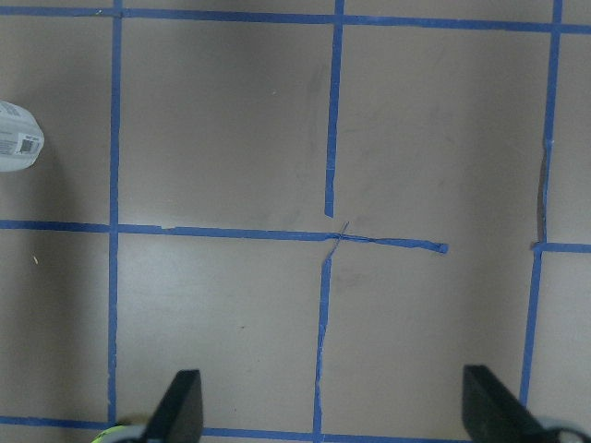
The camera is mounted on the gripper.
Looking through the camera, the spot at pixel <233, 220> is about 48 centimeters away.
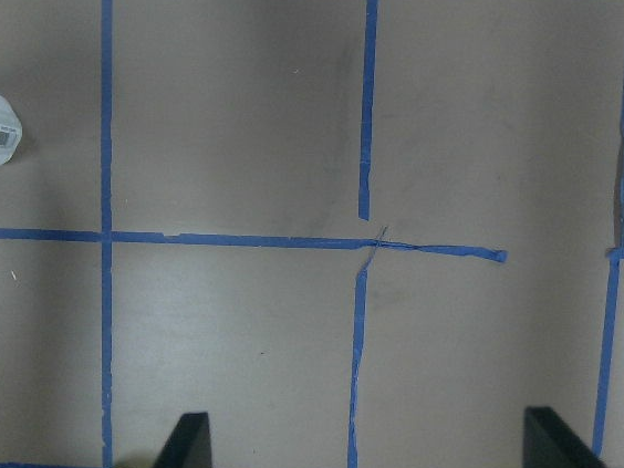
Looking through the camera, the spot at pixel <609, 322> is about 48 centimeters away.
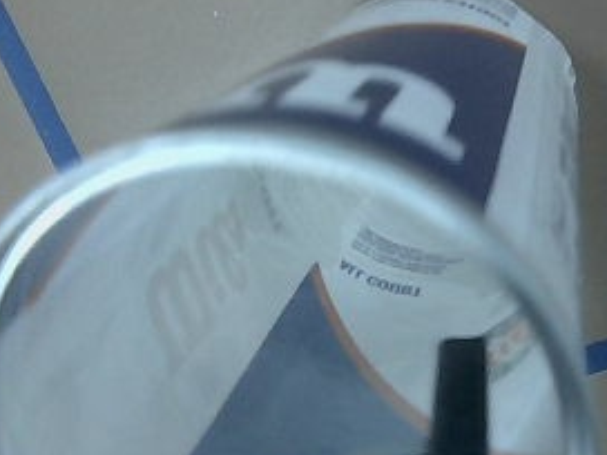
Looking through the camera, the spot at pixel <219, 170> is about 23 centimeters away.
